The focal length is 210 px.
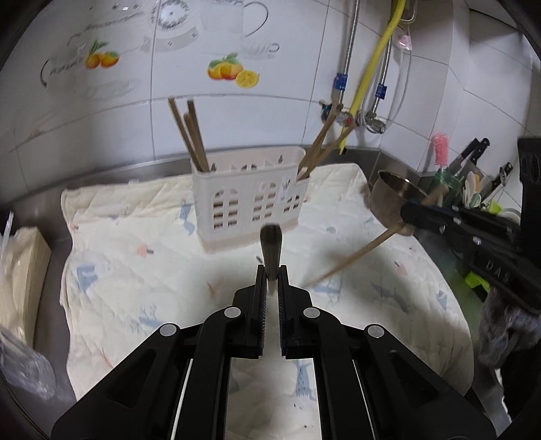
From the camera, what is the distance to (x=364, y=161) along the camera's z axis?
59.0 cm

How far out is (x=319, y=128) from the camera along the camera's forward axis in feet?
1.547

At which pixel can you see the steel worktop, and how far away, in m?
[113,174], 0.284 m

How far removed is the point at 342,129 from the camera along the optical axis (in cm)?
50.0

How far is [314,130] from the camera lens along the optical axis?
470 mm

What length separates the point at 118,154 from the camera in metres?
0.294

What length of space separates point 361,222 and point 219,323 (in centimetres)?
44.5

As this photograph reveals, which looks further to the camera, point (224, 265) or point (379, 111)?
point (379, 111)

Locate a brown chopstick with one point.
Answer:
(271, 249)

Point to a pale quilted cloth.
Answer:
[135, 271]

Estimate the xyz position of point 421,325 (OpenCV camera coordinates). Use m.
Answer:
(0.254, 0.182, 0.253)

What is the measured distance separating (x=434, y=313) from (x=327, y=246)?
0.260 meters

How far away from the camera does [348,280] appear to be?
1.056ft

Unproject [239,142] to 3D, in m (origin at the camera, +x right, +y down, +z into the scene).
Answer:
(-0.069, -0.156, 0.406)

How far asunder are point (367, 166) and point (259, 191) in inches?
18.47

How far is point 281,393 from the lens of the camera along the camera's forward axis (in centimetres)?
17.6

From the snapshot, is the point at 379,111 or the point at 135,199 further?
the point at 379,111

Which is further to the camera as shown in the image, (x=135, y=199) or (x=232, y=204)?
(x=135, y=199)

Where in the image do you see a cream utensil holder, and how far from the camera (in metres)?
(250,200), 0.303 metres

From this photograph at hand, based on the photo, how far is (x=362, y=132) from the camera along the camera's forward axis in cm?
54.5

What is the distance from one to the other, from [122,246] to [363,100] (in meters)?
0.626
